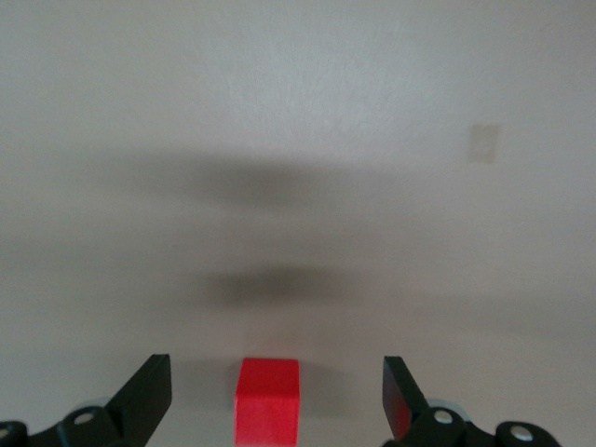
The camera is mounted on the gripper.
<question>What depth would a depth sensor at the camera report for point <208, 39>, in centimetres?</question>
<answer>It's about 24.9 centimeters away.</answer>
<question>What depth would a depth sensor at the camera report for point <282, 389>, in centimetres?</question>
<answer>It's about 27.4 centimeters away.</answer>
<question>What depth would a depth sensor at the camera report for point <210, 21>, in centimetres?</question>
<answer>It's about 24.6 centimeters away.</answer>
<question>What depth would a depth sensor at the camera report for point <408, 342>, in centimetres?</question>
<answer>It's about 31.5 centimeters away.</answer>
<question>What depth would a depth sensor at the camera report for point <449, 93>, in centimetres?</question>
<answer>It's about 26.2 centimeters away.</answer>
<question>What depth would a depth sensor at the camera report for point <107, 60>, in centimetres?</question>
<answer>It's about 25.0 centimeters away.</answer>
<question>Tell me the distance from the viewpoint to point <373, 51>. (Unit: centimetres)</question>
<answer>It's roughly 25.4 centimeters from the lens.</answer>
